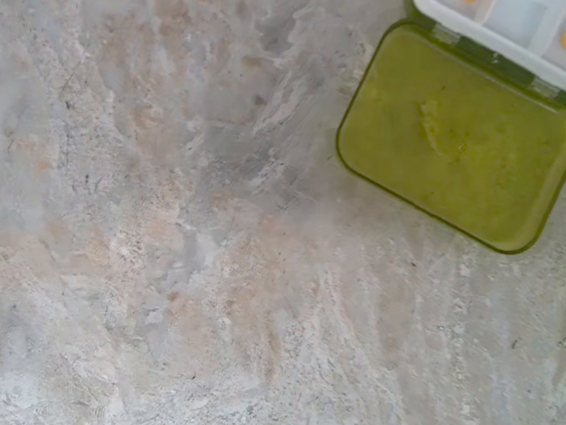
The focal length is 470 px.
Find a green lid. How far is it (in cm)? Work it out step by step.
Pixel: (447, 135)
Endpoints: (363, 80), (559, 188)
Span in the image = sqrt((559 - 363)^2 + (188 - 80)^2) = 224 px
Physical span: about 10.3 cm
Depth = focal length * physical span / span in the image = 470 * 10.3 / 224 = 21.6 cm
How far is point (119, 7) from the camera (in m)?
0.223
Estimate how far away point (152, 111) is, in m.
0.222
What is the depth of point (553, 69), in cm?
20.7
